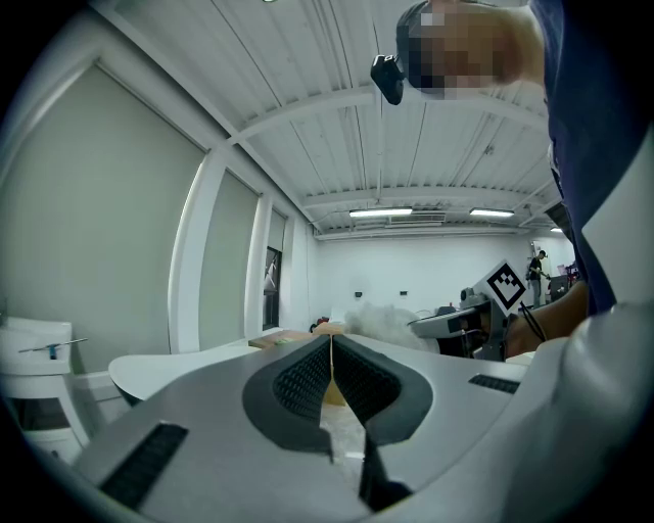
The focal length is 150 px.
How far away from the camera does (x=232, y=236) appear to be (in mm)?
1683

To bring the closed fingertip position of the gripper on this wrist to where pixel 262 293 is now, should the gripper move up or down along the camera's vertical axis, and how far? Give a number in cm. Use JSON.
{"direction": "down", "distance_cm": 39.0}

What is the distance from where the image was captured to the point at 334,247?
166.42 inches

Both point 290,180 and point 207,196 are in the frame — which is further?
point 290,180

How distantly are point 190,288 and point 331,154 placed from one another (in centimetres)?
219.7

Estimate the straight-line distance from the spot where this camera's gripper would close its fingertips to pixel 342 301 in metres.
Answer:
3.929

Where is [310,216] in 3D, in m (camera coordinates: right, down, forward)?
(-0.405, -0.970, 3.251)

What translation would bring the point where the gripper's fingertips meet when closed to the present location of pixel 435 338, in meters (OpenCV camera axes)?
(0.147, 0.060, 0.074)

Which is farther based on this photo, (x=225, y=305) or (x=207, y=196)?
(x=225, y=305)

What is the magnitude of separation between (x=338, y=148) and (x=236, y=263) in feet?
6.364

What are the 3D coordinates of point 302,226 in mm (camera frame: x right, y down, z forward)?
(-569, -761, 3324)

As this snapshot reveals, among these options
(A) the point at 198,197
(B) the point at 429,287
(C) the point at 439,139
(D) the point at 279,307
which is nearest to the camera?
(A) the point at 198,197

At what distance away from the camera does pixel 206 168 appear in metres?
1.140

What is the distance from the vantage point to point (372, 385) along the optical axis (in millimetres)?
69

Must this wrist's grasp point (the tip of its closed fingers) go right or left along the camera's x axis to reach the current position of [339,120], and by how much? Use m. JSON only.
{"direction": "right", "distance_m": 0.109}

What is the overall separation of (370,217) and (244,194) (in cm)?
280.4

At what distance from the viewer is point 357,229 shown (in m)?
3.800

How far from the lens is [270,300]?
266.8cm

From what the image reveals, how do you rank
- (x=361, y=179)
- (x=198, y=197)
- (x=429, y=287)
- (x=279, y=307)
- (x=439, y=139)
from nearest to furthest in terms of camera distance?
(x=198, y=197)
(x=439, y=139)
(x=361, y=179)
(x=279, y=307)
(x=429, y=287)

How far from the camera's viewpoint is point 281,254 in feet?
9.455

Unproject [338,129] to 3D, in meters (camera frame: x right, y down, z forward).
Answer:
(0.112, -1.485, 1.425)

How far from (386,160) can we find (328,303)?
3.389m

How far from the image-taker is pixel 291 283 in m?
2.784

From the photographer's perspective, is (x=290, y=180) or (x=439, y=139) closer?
(x=439, y=139)

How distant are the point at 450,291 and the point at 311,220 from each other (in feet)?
12.626

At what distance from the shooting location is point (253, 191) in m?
2.032

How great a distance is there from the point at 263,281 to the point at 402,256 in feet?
10.849
